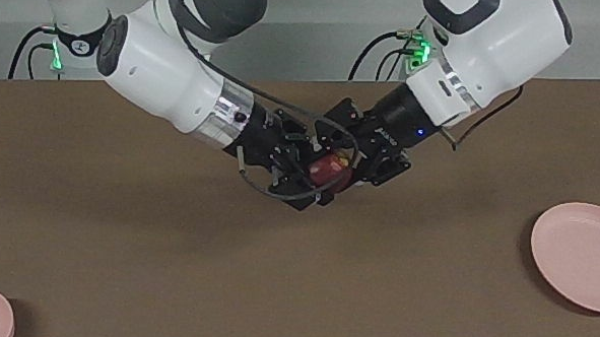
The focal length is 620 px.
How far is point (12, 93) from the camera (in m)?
1.212
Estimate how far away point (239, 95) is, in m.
0.732
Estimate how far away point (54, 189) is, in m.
1.079
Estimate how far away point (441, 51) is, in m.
0.741
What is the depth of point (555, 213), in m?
1.036
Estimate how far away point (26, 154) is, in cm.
112.2
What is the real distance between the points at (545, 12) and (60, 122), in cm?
85.0
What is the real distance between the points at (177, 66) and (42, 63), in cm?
81.6
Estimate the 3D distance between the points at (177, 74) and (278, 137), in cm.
15.6
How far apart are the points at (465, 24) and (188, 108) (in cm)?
33.1
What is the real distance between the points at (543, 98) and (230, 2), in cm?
79.1
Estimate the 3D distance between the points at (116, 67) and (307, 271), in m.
0.472
